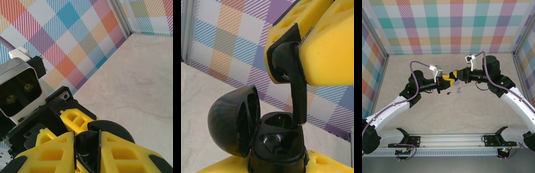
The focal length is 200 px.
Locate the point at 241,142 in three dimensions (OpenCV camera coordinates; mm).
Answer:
(-9, 19, 69)

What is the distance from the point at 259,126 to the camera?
8.5 cm

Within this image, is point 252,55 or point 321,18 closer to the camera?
point 321,18

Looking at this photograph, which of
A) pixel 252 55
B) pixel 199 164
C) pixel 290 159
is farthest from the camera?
pixel 252 55

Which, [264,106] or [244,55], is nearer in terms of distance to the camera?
[264,106]

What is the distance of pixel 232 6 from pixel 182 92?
34.4cm

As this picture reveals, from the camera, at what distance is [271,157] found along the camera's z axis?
6.6cm

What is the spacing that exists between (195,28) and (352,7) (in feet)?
2.689

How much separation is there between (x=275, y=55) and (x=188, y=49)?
83.6 centimetres

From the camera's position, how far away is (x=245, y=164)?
0.074 m

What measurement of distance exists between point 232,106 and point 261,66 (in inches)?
27.53

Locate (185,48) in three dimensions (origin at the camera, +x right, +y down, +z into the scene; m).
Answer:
(-0.333, -0.152, 0.826)

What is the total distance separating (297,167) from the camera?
0.066m

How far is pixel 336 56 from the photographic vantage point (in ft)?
0.225

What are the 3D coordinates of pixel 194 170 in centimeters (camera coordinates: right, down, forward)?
(-15.3, 17.7, 42.2)

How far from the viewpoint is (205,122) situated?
0.553 m

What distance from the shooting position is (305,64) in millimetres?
70

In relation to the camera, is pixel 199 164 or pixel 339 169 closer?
pixel 339 169

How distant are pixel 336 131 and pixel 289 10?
721mm

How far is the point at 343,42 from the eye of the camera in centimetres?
6.7

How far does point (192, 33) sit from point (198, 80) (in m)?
0.214

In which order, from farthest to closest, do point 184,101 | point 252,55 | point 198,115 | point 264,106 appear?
point 252,55, point 264,106, point 184,101, point 198,115

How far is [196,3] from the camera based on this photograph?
29.60 inches
